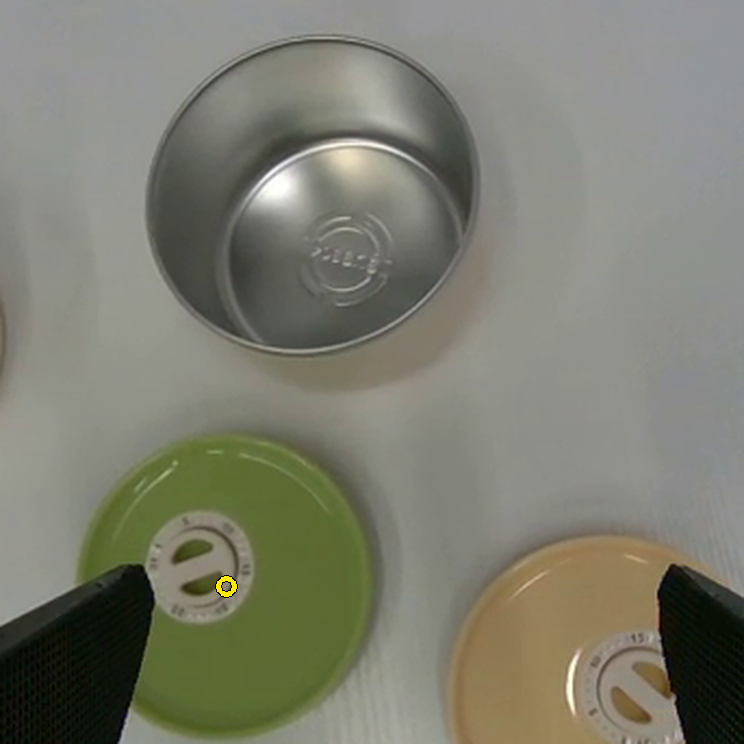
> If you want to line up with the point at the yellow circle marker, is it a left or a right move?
left
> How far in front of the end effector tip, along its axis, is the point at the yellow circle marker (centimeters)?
9.2 cm
